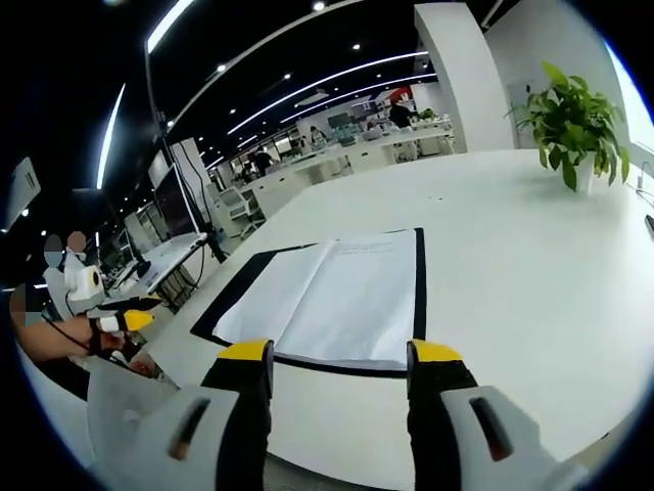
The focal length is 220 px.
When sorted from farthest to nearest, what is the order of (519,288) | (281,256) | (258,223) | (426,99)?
1. (426,99)
2. (258,223)
3. (281,256)
4. (519,288)

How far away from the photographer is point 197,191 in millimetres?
3647

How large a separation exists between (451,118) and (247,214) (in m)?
3.30

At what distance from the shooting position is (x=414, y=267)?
1.092 feet

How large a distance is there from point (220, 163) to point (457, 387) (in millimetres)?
6596

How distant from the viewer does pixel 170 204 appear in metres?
0.58

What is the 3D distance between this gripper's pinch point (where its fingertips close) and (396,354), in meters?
0.12

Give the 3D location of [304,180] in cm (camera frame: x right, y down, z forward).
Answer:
(-44.1, -97.4, 289.0)

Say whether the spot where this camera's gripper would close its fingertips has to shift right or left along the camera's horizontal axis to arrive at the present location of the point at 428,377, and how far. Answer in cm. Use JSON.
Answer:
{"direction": "right", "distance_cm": 3.3}

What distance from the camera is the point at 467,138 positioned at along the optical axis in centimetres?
201.9

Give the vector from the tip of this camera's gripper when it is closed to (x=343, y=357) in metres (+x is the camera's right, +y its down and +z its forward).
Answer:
(0.006, 0.064, 0.105)

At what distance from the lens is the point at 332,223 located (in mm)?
630

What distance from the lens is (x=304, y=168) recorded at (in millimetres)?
2682

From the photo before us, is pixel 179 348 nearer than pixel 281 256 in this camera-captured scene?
Yes

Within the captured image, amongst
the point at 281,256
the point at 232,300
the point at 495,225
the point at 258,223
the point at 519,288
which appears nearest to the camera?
the point at 519,288

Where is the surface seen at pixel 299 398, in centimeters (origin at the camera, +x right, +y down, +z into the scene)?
(-4.2, 17.6, 21.1)

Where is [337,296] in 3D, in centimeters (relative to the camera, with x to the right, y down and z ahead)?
(0.3, 7.2, 33.5)

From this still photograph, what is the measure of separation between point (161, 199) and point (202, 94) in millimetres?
3458

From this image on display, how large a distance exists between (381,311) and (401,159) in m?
4.56

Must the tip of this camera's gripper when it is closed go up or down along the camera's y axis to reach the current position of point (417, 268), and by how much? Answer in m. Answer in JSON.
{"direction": "up", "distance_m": 0.032}

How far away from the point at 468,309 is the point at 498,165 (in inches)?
28.62

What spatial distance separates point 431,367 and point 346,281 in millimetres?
284

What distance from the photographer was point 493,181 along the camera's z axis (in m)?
0.51

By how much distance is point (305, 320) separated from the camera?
1.020ft

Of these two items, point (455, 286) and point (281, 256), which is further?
point (281, 256)

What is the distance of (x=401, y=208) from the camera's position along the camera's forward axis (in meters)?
0.56
